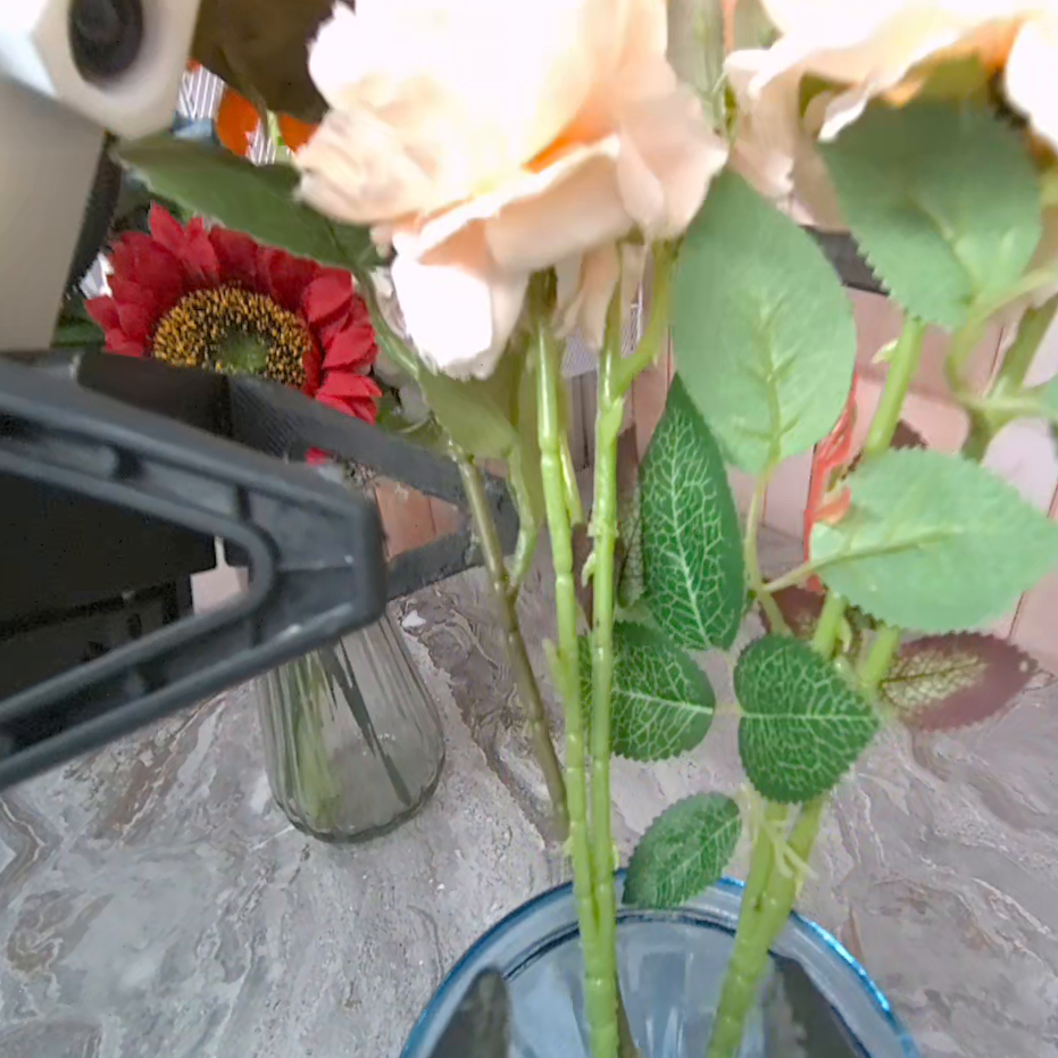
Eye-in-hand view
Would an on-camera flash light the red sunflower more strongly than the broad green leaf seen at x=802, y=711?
no
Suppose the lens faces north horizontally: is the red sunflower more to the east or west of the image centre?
west
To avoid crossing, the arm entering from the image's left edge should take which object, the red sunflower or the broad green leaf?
the red sunflower
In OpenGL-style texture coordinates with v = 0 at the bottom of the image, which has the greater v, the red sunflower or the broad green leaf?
the red sunflower
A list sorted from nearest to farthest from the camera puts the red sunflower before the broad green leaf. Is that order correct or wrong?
wrong
